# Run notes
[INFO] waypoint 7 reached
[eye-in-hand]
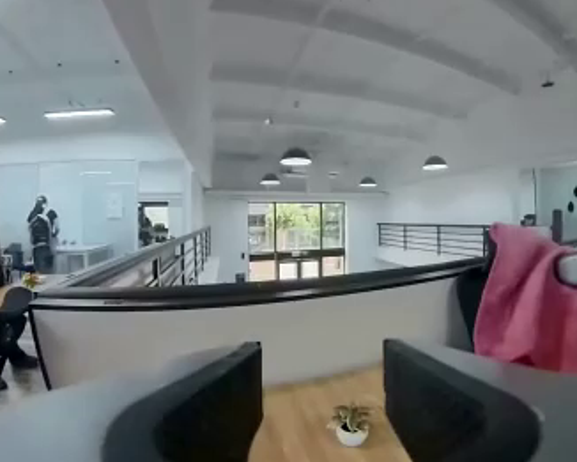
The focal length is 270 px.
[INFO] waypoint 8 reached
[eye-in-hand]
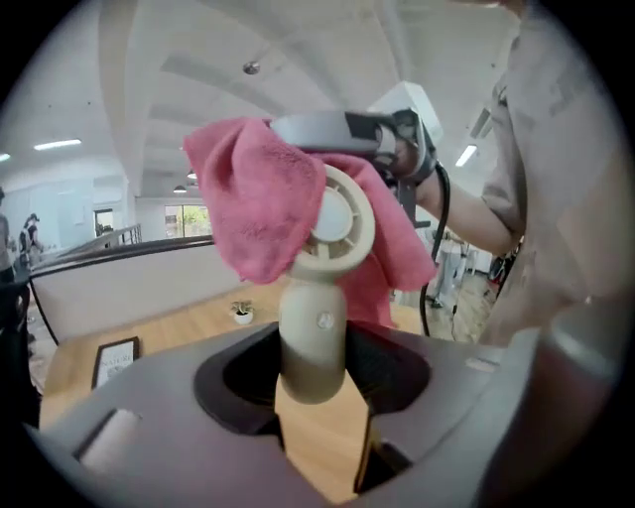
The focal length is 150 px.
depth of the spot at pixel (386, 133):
0.1 metres
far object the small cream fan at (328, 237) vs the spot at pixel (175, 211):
the spot at pixel (175, 211)
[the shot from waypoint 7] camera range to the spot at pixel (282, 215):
7.5 metres
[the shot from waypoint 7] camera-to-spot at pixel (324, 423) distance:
0.5 metres
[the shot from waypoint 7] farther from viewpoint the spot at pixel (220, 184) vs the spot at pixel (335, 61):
the spot at pixel (220, 184)
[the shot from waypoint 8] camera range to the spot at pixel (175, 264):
0.5 metres
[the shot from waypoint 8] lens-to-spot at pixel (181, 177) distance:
4.2 metres
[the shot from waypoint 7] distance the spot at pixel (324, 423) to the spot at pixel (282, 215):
7.0 metres
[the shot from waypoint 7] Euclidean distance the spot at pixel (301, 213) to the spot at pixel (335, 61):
4.4 metres
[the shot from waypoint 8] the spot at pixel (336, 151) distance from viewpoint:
0.1 metres
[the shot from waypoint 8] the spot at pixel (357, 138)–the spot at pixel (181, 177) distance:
7.1 metres
